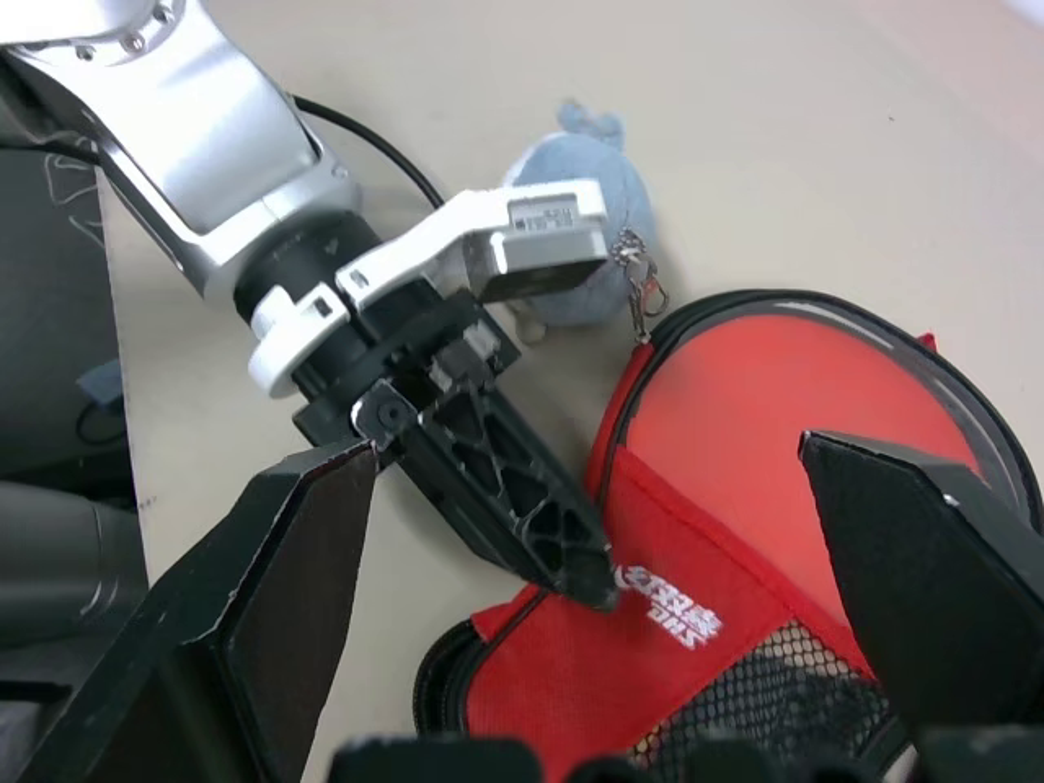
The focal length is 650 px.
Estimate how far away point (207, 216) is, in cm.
16.9
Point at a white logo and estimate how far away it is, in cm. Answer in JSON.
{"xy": [661, 602], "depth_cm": 20.9}
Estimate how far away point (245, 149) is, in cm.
17.2
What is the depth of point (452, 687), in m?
0.20
